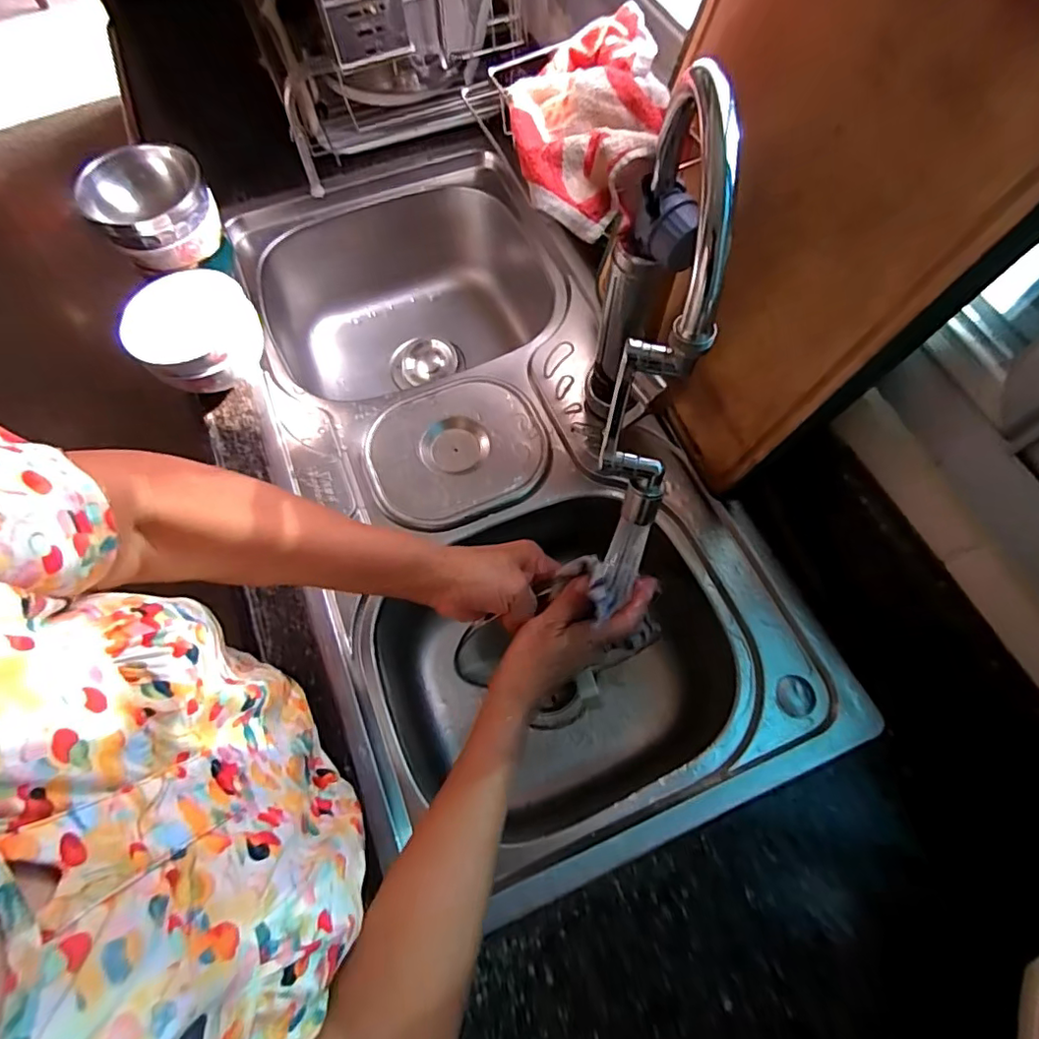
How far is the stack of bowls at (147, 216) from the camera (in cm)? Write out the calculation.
Endpoints: (76, 206), (218, 207)
True span ≈ 15.1 cm
Span in pixels = √((218 - 76)² + (207 - 206)²) = 142 px
Focal length ≈ 570 px
Depth = focal length × true span / span in pixels = 570 × 15.1 / 142 = 60.6 cm
